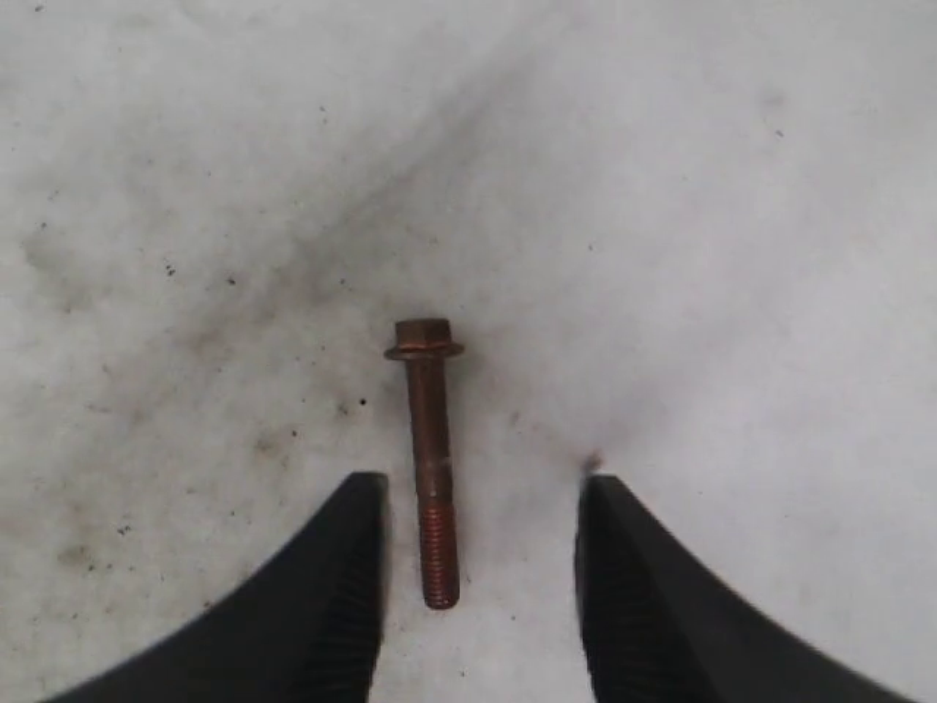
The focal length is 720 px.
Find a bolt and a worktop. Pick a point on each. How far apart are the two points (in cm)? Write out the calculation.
Bolt: pixel (425, 460), depth ≈ 17.3 cm
Worktop: pixel (732, 205), depth ≈ 20.3 cm
Gap in the image plane ≈ 10.7 cm
Depth gap = 20.3 − 17.3 = 3.0 cm
Straight-line distance = √(gap in the image plane² + depth gap²) = √(10.7² + 3.0²) = 11.1 cm
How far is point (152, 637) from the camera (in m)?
0.167
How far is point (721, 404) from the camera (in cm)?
20.1
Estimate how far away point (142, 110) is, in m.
0.169
